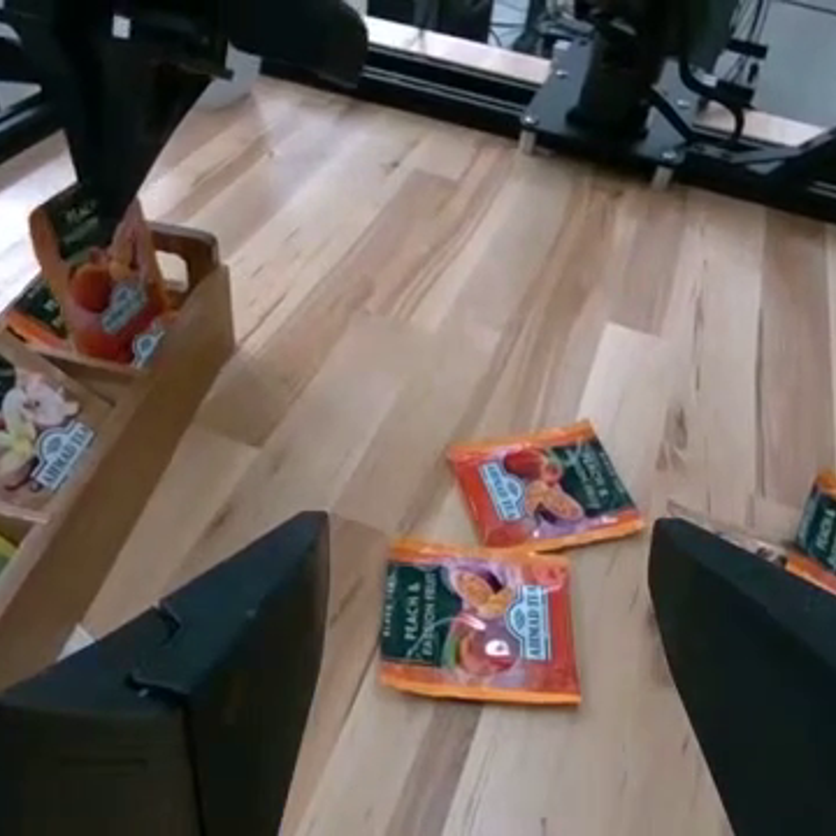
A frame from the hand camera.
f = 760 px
**Turning the picture 90 degrees anticlockwise into portrait, which half would hold the wooden tray located at (x=68, y=535), the bottom or top? Return JSON.**
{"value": "bottom"}

**Which image half, left or right, should the arm drop a lid in so it shares a side with the part of the wooden tray located at (x=68, y=535)? Return JSON.**
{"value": "left"}

